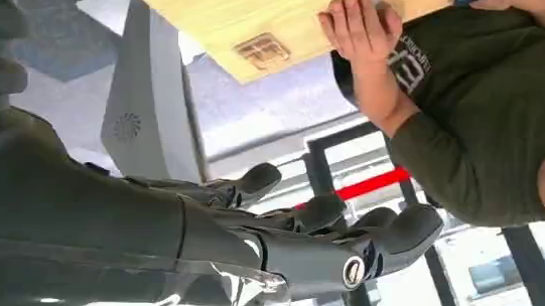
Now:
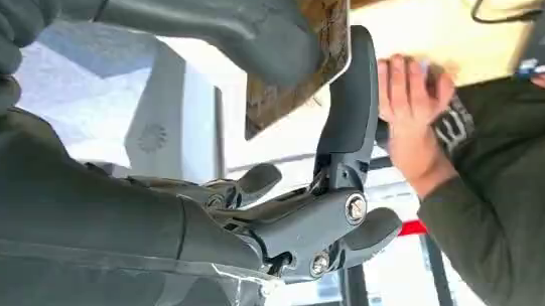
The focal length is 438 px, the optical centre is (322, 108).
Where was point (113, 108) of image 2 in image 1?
[80, 113]
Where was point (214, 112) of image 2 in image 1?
[184, 97]
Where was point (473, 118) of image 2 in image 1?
[428, 57]
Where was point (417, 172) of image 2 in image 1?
[383, 112]
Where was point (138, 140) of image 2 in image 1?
[113, 130]
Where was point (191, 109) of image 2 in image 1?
[162, 95]
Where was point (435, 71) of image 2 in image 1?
[384, 7]
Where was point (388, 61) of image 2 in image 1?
[342, 1]
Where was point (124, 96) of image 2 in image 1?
[89, 99]
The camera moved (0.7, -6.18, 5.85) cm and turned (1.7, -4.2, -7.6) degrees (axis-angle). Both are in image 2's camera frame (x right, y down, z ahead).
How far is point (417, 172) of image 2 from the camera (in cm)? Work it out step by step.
Match in image 1: (383, 112)
Lens distortion: small
Corrected for the turn = (383, 112) rotated by (-1.7, 4.2, 7.6) degrees = (414, 135)
Parallax in y = 135 - 172 = -37 px
Pixels from centre = 135 - 108 = 27 px
Depth = (focal length * move down - pixels from centre * move ahead) / parallax = (438 * (-6.18) - 27 * 5.85) / (-37) = (-2706.84 - 157.95) / (-37) = -2864.79 / (-37) = 77.4 cm
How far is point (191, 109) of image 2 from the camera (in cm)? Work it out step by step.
Match in image 1: (162, 95)
Lens distortion: small
Corrected for the turn = (162, 95) rotated by (-1.7, 4.2, 7.6) degrees = (200, 90)
Parallax in y = 90 - 109 = -19 px
Pixels from centre = 90 - 108 = -18 px
Depth = (focal length * move down - pixels from centre * move ahead) / parallax = (438 * (-6.18) - (-18) * 5.85) / (-19) = (-2706.84 - (-105.3)) / (-19) = -2601.54 / (-19) = 136.9 cm
